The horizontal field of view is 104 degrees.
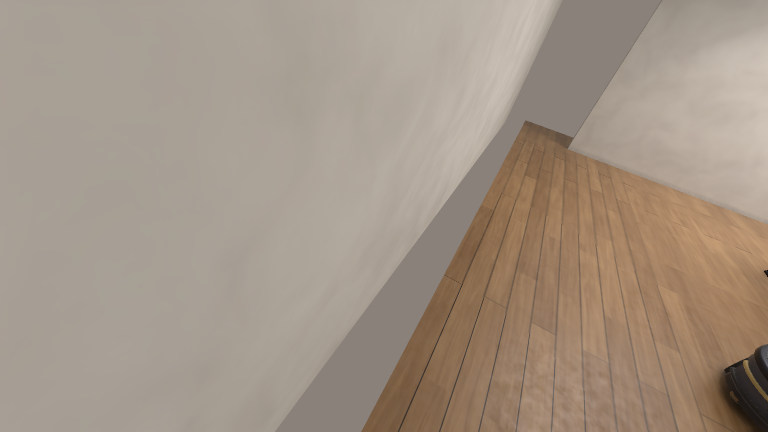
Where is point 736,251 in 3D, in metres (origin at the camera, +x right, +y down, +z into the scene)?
(3.433, 0.346, 2.924)

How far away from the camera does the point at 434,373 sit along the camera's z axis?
4.405 ft

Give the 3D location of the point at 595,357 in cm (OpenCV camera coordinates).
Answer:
(112.4, 75.2, 159.6)

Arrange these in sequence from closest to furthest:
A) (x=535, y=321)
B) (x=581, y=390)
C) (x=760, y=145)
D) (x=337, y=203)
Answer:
(x=337, y=203) → (x=581, y=390) → (x=535, y=321) → (x=760, y=145)

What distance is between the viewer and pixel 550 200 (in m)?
2.926

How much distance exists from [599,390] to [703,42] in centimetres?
405.9

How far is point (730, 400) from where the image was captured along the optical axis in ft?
5.138

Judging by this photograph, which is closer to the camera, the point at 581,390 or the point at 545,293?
the point at 581,390

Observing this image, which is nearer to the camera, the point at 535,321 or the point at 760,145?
the point at 535,321

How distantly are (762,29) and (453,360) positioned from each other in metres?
4.617

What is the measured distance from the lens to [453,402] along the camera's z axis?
4.144 ft

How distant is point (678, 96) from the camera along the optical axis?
3.532m

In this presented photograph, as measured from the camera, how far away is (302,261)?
0.636 m

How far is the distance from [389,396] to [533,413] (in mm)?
639

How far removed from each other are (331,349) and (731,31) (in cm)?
493.4

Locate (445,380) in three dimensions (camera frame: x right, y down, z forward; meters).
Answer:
(0.272, 0.728, 1.329)

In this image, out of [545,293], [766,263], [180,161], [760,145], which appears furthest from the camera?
[760,145]

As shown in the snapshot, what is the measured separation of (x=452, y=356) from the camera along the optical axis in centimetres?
142.5

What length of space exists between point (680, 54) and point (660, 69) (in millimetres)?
197

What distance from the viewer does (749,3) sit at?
9.809ft

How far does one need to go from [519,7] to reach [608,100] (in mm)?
3282

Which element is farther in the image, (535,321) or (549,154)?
(549,154)

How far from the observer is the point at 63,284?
0.254m
